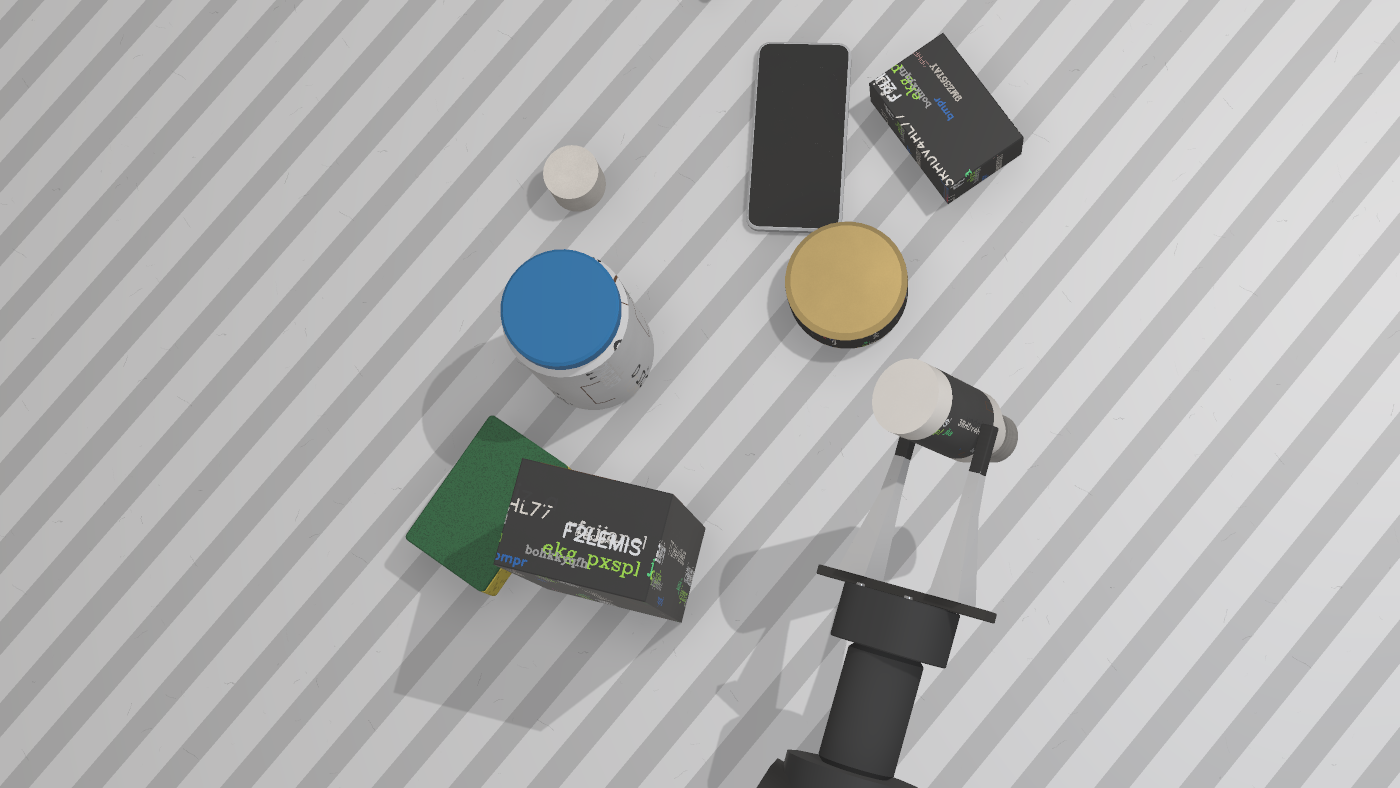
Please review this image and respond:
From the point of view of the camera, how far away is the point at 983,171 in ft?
4.190

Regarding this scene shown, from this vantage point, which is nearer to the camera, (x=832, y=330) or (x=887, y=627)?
(x=887, y=627)

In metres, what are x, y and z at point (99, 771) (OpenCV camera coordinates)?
(-0.426, 0.267, 1.292)

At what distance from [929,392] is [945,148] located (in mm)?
295

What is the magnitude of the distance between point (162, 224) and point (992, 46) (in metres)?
0.629

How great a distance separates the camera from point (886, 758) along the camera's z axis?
1.043m

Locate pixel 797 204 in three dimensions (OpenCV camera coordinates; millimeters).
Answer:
(70, -135, 1303)

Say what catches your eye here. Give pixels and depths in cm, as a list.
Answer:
- box (601, 540): 111.2 cm
- sponge (476, 505): 125.5 cm

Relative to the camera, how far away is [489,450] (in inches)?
49.65

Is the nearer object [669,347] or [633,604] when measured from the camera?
[633,604]

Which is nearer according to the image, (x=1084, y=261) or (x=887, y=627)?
(x=887, y=627)

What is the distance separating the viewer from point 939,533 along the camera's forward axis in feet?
4.110

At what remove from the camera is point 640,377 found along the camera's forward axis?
1.276 meters

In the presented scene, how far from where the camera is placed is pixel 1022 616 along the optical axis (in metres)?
1.235

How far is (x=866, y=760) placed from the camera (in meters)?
1.038

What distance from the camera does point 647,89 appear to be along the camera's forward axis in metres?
1.343

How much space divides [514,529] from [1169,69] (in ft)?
1.887

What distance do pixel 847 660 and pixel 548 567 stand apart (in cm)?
19.2
